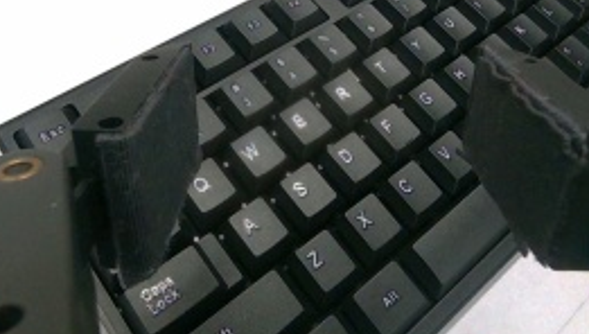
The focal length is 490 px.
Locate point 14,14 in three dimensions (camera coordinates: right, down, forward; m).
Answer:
(-0.109, -0.059, 0.186)

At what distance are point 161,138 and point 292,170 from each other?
0.070m

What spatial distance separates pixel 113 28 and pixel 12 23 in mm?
38

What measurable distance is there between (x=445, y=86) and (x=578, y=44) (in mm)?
63

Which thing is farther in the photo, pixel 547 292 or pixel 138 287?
pixel 547 292

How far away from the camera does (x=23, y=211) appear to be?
6.8cm

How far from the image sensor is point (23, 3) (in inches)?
7.45

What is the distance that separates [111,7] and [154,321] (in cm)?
12.8

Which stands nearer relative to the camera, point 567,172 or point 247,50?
point 567,172

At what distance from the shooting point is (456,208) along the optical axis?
0.155 meters

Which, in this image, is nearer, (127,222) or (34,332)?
(34,332)

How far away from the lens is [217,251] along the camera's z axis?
0.139 meters

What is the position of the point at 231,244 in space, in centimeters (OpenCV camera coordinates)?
(-1.8, 2.2, 14.3)

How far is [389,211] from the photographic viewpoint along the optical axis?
0.506 feet

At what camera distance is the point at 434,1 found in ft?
0.620

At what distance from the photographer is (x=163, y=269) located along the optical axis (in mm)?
135

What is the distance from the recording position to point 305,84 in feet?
0.541

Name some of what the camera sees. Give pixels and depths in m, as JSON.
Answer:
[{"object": "keyboard", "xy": [454, 25], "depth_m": 0.183}]
